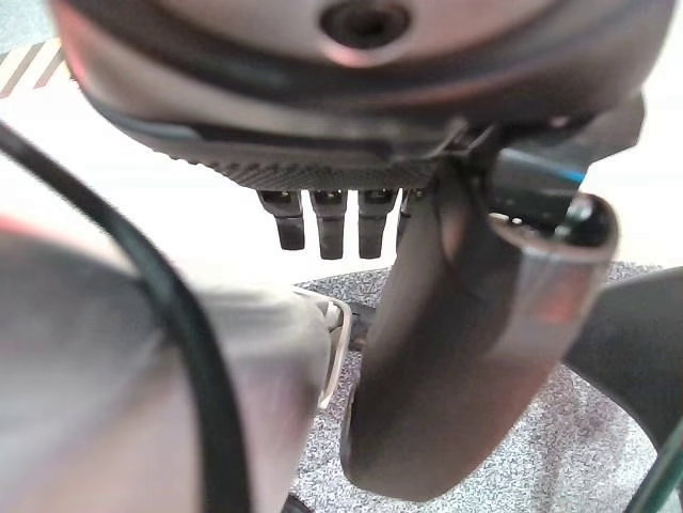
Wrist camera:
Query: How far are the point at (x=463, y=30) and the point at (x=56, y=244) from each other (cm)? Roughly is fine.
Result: It comes to 10 cm.
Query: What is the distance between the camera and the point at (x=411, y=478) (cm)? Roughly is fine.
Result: Maybe 9 cm.
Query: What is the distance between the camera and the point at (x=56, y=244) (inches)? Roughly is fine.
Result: Roughly 3 in from the viewpoint.
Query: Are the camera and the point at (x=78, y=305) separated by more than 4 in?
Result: No
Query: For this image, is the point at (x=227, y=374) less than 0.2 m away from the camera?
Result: Yes
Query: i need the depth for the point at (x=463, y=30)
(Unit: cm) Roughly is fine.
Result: Depth: 4 cm.
